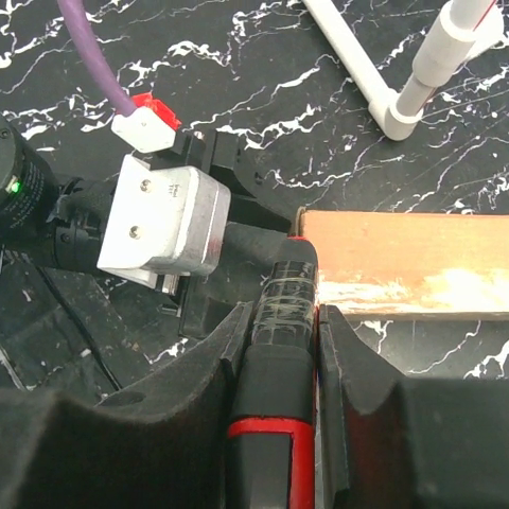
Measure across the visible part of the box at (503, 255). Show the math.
Physical span: about 6.2 cm
Opposite edges: (502, 318), (504, 216)
Apparent span = sqrt((504 - 502)^2 + (318 - 216)^2) = 102 px
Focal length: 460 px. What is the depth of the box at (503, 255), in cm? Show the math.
Distance from the camera = focal length * physical span / apparent span = 460 * 6.2 / 102 = 28.0 cm
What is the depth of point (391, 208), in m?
0.47
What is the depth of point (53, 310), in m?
0.42
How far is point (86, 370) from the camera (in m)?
0.42
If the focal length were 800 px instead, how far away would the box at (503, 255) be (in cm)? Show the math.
Distance from the camera = focal length * physical span / apparent span = 800 * 6.2 / 102 = 48.6 cm
